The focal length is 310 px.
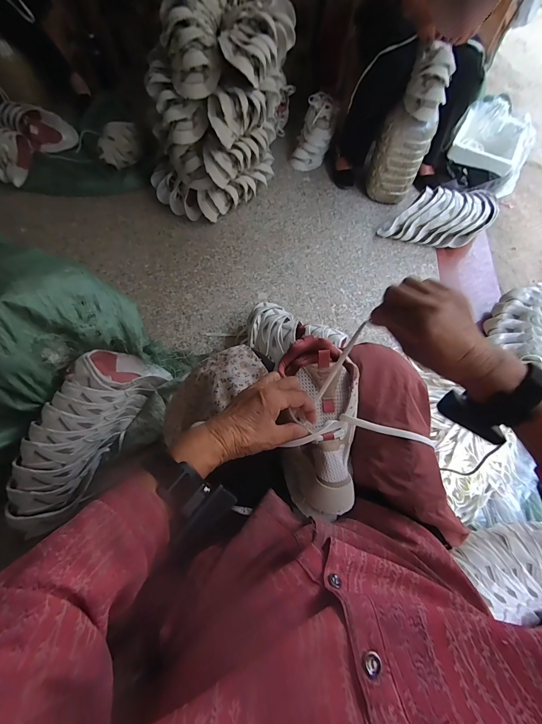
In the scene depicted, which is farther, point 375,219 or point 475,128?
point 475,128

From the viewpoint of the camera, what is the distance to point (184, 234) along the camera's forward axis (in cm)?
118.4

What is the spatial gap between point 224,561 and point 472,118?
195.9 cm

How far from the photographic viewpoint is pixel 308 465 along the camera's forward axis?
1.331ft

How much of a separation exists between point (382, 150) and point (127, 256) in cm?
104.6

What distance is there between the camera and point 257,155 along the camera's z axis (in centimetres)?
113.9

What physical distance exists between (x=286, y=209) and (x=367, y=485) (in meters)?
1.188

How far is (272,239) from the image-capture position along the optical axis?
119.1 centimetres

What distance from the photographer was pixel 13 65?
4.334 ft

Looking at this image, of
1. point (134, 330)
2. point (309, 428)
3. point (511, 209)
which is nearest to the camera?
point (309, 428)

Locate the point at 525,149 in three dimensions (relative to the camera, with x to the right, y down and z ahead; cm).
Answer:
(109.0, -90.6, 130.4)

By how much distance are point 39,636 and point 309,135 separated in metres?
1.688

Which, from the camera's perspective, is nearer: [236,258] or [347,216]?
[236,258]

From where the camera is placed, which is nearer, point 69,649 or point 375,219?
point 69,649

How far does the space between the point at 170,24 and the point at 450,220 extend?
110.2cm

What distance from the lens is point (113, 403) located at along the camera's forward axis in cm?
74.5

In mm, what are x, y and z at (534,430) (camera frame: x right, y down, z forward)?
(254, 66, 293)

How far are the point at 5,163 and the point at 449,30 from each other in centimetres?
170.7

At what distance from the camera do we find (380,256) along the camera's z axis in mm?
1172

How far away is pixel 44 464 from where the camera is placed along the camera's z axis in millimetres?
657

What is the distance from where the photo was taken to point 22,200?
1273mm

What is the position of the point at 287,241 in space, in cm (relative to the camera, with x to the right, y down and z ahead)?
(6.4, -47.1, 119.5)

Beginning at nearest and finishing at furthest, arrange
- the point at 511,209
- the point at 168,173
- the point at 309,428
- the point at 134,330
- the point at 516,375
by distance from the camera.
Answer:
the point at 516,375, the point at 309,428, the point at 134,330, the point at 168,173, the point at 511,209
